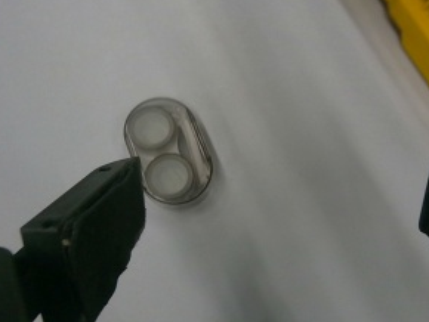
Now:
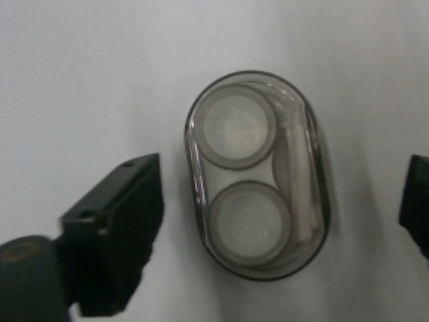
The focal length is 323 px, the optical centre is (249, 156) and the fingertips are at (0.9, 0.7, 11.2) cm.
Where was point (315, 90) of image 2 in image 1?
[194, 105]
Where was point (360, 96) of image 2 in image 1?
[221, 105]
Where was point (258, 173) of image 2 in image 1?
[169, 149]
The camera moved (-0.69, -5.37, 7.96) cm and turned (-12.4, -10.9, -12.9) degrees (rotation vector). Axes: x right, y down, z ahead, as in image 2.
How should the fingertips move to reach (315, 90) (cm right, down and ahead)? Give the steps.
In image 1: (194, 105)
Lens distortion: small
With the camera's turn undone = (194, 105) rotated by (12.4, 10.9, 12.9) degrees = (276, 26)
Shift in y = 26 - 90 = -64 px
Pixels from centre = 26 - 156 = -130 px
Depth = (focal length × move down - pixels from centre × move ahead) / shift = (323 × (-5.37) - (-130) × 7.96) / (-64) = (-1734.51 - (-1034.8)) / (-64) = -699.71 / (-64) = 10.9 cm
Right of the camera = (x - centre x) × depth / focal length = (315 - 249) × 10.9 / 323 = 2.2 cm
Down from the camera = (y - centre y) × depth / focal length = (90 - 156) × 10.9 / 323 = -2.2 cm
Offset = (right, down, depth) - fingertips = (2.2, -2.2, 10.9) - (0.9, 0.7, 11.2) = (1.3, -2.9, -0.3) cm
Between the fingers? no
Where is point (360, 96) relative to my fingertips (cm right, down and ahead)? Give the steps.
In image 1: (221, 105)
Lens distortion: small
With the camera's turn undone = (221, 105) rotated by (12.4, 10.9, 12.9) degrees = (304, 31)
Shift in y = 31 - 96 = -65 px
Pixels from centre = 31 - 156 = -125 px
Depth = (focal length × move down - pixels from centre × move ahead) / shift = (323 × (-5.37) - (-125) × 7.96) / (-65) = (-1734.51 - (-995)) / (-65) = -739.51 / (-65) = 11.4 cm
Right of the camera = (x - centre x) × depth / focal length = (360 - 249) × 11.4 / 323 = 3.9 cm
Down from the camera = (y - centre y) × depth / focal length = (96 - 156) × 11.4 / 323 = -2.1 cm
Offset = (right, down, depth) - fingertips = (3.9, -2.1, 11.4) - (0.9, 0.7, 11.2) = (3.0, -2.8, 0.2) cm
Between the fingers? no
